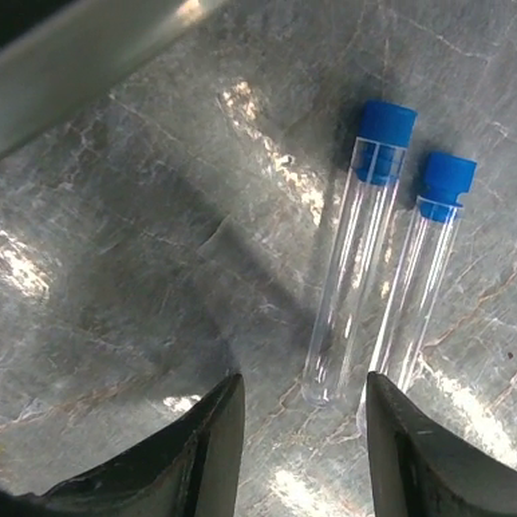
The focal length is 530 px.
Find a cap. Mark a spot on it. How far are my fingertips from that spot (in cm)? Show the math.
Where the fingertips would meet: at (304, 386), depth ≈ 14.9 cm
Cap: at (450, 174), depth ≈ 13.4 cm
Ahead = object depth − fingertip depth = 13.4 − 14.9 = -1.5 cm
Right of the fingertips ≈ 3.8 cm
Down from the fingertips ≈ -5.6 cm
Distance = √(ahead² + right² + down²) = √((-1.5)² + 3.8² + (-5.6)²) = 6.9 cm
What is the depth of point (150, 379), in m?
0.144
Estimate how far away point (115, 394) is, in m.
0.142
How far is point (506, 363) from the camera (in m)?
0.182
